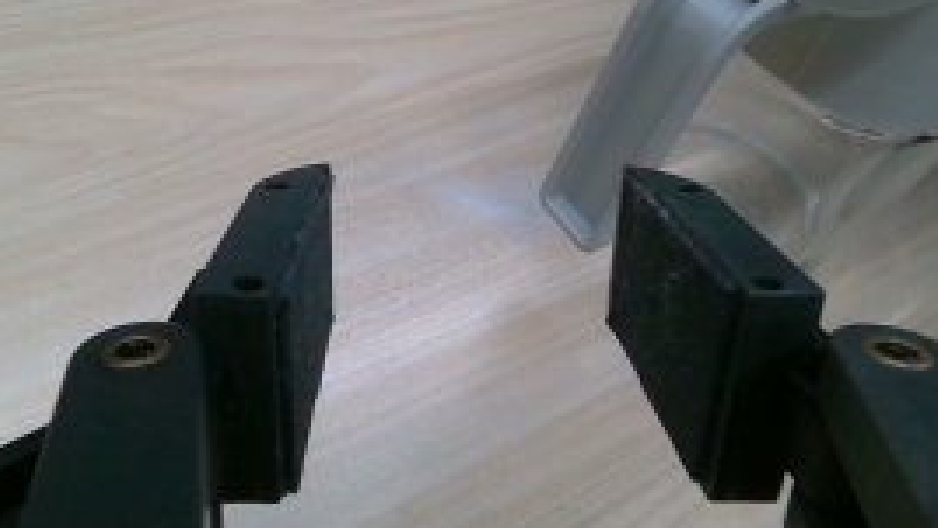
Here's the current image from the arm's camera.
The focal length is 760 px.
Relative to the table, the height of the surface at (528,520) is 0.0 in.
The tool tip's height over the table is 3.0 in.
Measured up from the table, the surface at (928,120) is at 2.9 in.
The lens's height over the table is 6.3 in.
